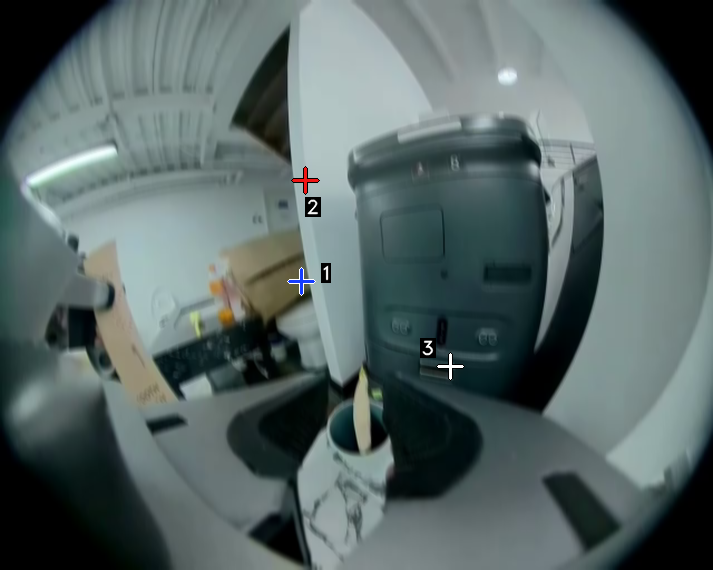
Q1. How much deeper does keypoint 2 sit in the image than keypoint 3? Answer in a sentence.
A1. The gap is 141 mm.

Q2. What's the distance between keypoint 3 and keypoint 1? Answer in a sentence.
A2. My estimate is 887 mm.

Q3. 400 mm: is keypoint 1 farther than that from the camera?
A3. yep

